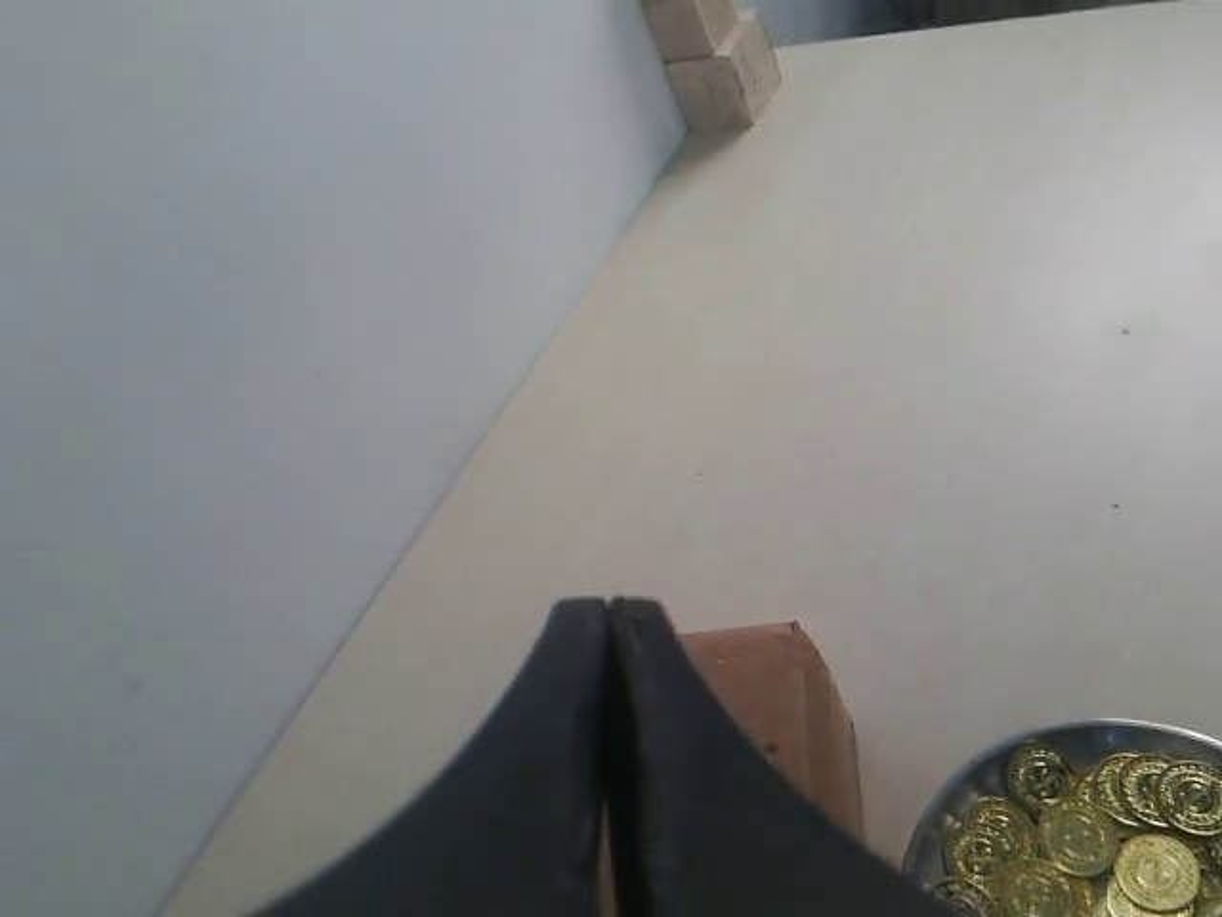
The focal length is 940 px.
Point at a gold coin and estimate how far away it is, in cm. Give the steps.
Location: (1190, 788)
Endpoints: (1188, 761), (1188, 831)
Size in pixels = 831 - 761 = 70 px
True size ≈ 3.1 cm
Distance = focal length * true size / size in pixels = 940 * 3.1 / 70 = 41.6 cm
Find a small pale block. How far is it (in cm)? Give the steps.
Location: (722, 90)
Endpoints: (678, 100), (775, 56)
Size in pixels = sqrt((775 - 678)^2 + (100 - 56)^2) = 107 px
True size ≈ 11.1 cm
Distance = focal length * true size / size in pixels = 940 * 11.1 / 107 = 97.5 cm
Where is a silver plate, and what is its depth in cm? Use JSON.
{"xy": [1093, 740], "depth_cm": 46.2}
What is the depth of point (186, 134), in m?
0.582
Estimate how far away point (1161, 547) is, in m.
0.521
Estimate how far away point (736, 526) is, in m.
0.652
